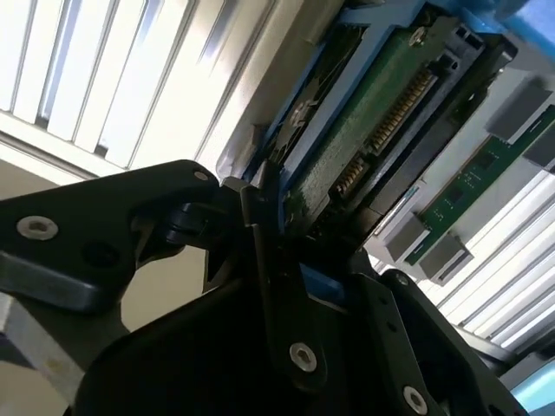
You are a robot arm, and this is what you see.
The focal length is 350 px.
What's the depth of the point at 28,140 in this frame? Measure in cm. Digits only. 24.9
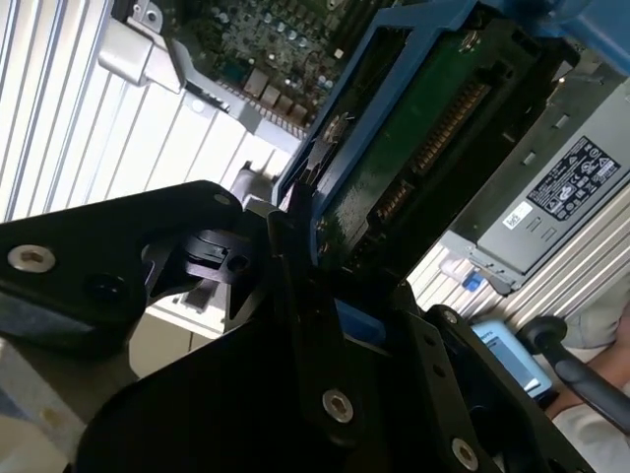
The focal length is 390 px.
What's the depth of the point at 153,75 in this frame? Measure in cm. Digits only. 28.8
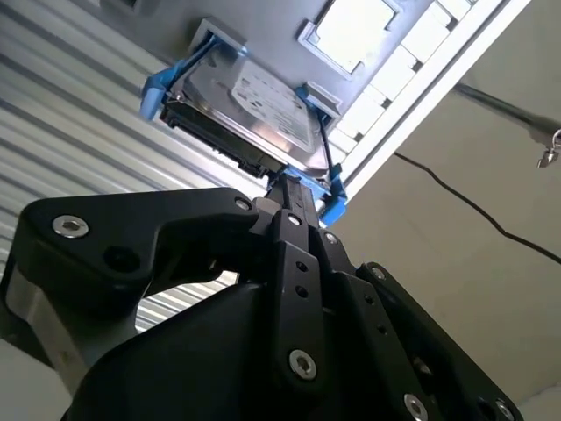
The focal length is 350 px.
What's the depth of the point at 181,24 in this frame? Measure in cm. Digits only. 28.9
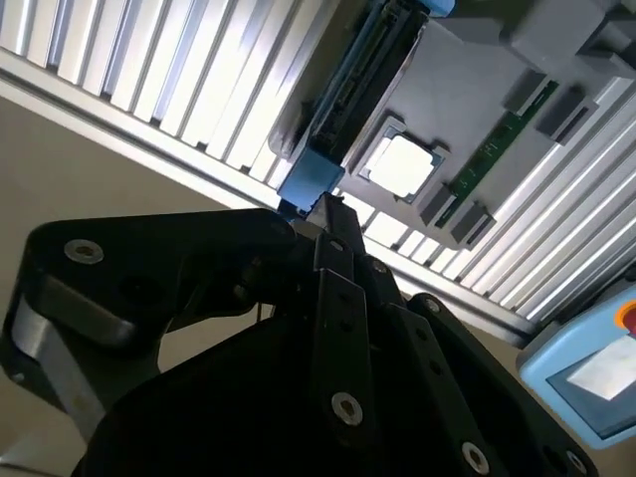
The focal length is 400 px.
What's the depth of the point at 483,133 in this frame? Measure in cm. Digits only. 31.6
